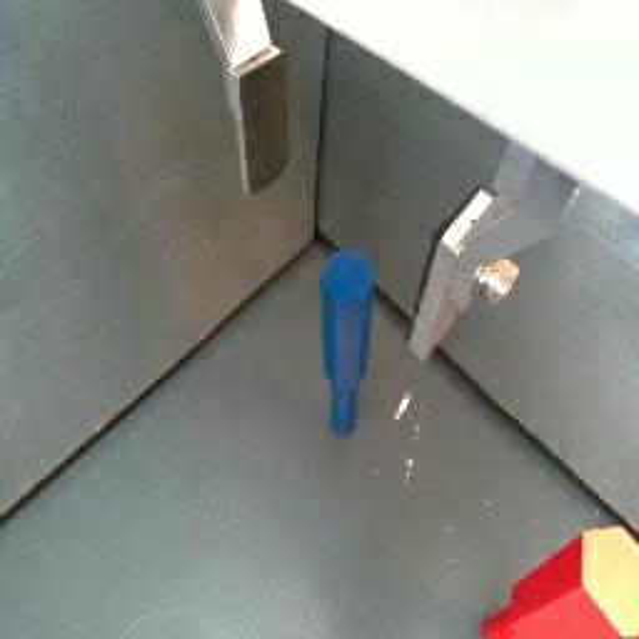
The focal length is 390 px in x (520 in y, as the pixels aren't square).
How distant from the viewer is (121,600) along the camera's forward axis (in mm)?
199

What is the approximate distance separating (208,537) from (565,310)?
219 millimetres

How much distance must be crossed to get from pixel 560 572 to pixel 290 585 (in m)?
0.126

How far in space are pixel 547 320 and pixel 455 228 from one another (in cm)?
15.2

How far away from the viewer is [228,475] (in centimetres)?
22.8

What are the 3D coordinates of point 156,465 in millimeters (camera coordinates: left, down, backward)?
(93, 64, -233)

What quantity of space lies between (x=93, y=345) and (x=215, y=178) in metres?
0.112

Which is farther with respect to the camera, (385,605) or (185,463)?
(185,463)

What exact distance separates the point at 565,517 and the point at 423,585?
8.5cm

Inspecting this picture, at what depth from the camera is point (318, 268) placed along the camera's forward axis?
30.4 centimetres

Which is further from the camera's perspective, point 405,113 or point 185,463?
point 405,113

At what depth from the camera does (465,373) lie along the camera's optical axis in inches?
10.03

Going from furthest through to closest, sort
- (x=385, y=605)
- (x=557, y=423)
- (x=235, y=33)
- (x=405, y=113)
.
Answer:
(x=405, y=113), (x=557, y=423), (x=385, y=605), (x=235, y=33)

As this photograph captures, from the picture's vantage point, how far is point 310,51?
0.300m

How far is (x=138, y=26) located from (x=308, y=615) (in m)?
0.274

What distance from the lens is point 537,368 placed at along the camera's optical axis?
0.728 ft

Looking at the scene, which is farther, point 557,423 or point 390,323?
point 390,323

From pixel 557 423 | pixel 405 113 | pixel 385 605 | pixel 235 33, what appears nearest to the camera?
pixel 235 33

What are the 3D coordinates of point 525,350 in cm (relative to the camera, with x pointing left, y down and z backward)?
(-12.4, 1.2, -22.6)

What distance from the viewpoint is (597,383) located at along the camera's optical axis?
20.7 cm

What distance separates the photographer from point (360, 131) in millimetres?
290

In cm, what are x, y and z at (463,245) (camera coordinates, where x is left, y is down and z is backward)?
(-3.9, -1.5, -10.1)

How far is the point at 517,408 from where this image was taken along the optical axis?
22.6 cm
